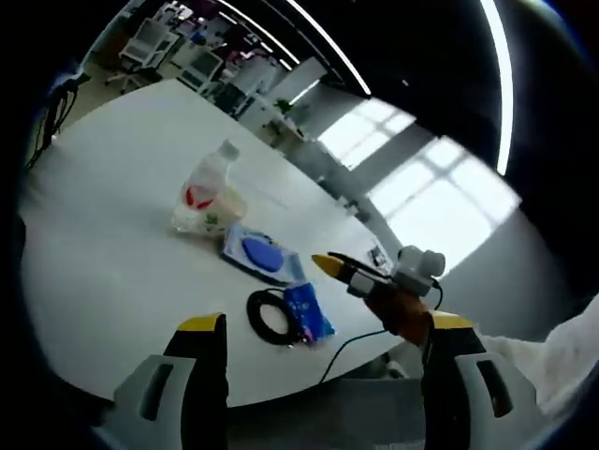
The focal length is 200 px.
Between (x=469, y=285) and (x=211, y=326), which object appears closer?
(x=211, y=326)

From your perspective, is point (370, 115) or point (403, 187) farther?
point (370, 115)

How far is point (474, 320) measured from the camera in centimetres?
169.9

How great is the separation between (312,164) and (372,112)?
258.4cm

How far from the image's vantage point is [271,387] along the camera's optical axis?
0.23 meters

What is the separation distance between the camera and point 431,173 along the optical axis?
262.2cm

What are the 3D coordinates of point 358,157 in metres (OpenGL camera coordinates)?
(0.768, 1.424, -3.553)

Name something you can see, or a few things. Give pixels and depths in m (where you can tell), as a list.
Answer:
- clear water bottle (205, 190)
- small blue pack (307, 311): 0.400 m
- paper cup (227, 202)
- white round table (103, 253)
- black cable coil (271, 317)

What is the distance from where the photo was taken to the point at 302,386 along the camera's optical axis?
265 millimetres

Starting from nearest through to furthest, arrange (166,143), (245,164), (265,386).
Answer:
(265,386) < (166,143) < (245,164)

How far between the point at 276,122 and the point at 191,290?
5121 mm

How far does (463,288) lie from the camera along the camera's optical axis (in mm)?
1913

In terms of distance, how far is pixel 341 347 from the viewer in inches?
16.62

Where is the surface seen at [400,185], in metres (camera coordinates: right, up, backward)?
(1.281, 0.733, -2.885)

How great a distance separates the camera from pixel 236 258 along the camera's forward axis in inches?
13.60

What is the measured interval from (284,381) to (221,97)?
9.974 ft

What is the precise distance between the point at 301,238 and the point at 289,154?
1854mm

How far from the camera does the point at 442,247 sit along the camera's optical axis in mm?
2260
